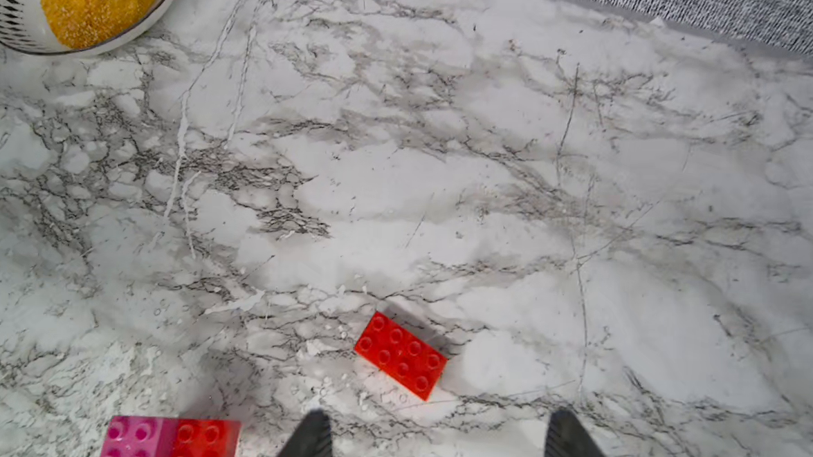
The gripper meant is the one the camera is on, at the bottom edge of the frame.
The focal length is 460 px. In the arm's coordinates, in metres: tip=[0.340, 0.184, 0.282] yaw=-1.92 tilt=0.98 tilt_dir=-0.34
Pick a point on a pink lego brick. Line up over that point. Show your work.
Pink lego brick: at (139, 438)
Where the gripper would land: (445, 453)
Gap right in the image ~ -0.177 m
Gap up in the image ~ 0.004 m
Image right, in the arm's axes = (cos(yaw), sin(yaw)) = (cos(-1.92), sin(-1.92)) = (-0.342, -0.940)
Image up, in the arm's axes = (-sin(yaw), cos(yaw)) = (0.940, -0.342)
Move = gap right * image right + gap up * image up = -0.177 * (-0.342, -0.940) + 0.004 * (0.940, -0.342) = (0.064, 0.165) m
Target = tip + move = (0.340, 0.184) + (0.064, 0.165) = (0.404, 0.349) m
Distance to move = sqrt(0.064**2 + 0.165**2) = 0.177 m
Lined up to begin with (within 0.02 m)? 0.177 >= 0.02, so no
